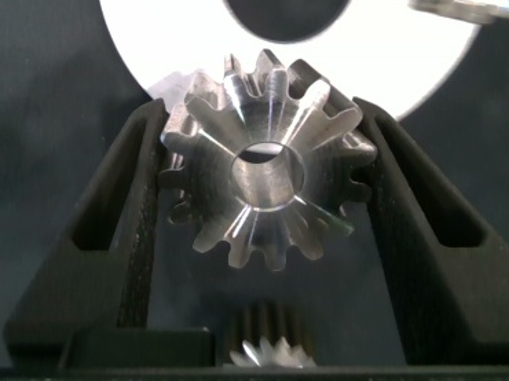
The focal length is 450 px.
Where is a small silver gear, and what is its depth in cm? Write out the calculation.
Position in the image: (259, 121)
Endpoints: (171, 118), (340, 207)
Apparent size = √((340 - 171)² + (207 - 118)²) = 191 px
Physical size ≈ 4.4 cm
Distance = focal length · physical size / apparent size = 450 · 4.4 / 191 = 10.4 cm
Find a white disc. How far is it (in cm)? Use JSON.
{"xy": [388, 51], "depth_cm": 16.5}
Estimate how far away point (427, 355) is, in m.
0.07
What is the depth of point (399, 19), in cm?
16.1
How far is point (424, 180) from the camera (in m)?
0.09
